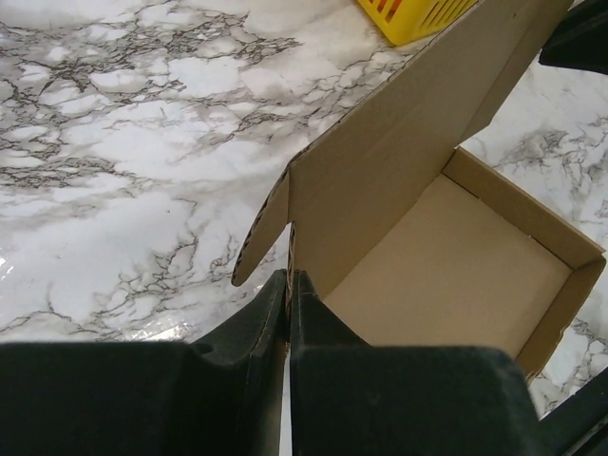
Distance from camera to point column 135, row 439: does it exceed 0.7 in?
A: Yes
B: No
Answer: A
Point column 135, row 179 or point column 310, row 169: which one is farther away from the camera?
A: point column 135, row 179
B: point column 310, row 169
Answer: A
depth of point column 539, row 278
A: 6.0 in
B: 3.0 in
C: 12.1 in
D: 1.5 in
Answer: C
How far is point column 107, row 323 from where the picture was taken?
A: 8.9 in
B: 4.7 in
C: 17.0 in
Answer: A
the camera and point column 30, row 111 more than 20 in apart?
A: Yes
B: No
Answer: B
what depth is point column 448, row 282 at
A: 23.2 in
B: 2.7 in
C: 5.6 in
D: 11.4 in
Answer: D
